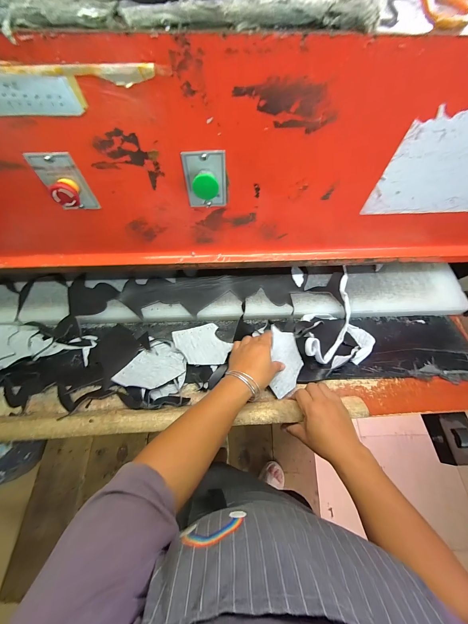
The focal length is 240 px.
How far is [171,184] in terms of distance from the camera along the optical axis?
1.208 feet

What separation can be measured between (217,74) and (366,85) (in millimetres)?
167

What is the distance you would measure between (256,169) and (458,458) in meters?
0.660

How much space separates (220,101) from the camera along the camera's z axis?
276mm

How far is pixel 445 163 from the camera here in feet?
1.175

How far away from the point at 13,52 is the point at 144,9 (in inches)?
5.31

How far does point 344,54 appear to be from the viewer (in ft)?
0.800

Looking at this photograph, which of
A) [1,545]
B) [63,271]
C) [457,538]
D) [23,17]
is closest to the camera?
[23,17]

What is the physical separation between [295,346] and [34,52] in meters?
0.527

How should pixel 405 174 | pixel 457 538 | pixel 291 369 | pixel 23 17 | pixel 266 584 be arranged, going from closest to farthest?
pixel 266 584 → pixel 23 17 → pixel 405 174 → pixel 291 369 → pixel 457 538

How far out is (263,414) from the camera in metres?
0.421

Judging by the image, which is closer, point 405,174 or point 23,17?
point 23,17

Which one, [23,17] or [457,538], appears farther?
[457,538]

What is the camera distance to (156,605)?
0.532 ft

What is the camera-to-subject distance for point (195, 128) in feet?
0.979

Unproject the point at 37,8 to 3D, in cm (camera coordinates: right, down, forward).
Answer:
(-18.0, -27.8, 21.6)

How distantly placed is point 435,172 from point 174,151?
0.401 meters

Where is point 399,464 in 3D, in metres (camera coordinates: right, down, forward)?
(0.906, 0.834, 1.294)

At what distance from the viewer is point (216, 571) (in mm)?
178

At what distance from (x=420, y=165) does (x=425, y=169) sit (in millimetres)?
14

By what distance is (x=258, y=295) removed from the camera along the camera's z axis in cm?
54.6

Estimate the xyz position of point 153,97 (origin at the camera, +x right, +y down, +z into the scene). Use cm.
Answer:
(-9.2, -24.6, 27.0)

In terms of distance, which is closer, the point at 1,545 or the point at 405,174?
the point at 405,174
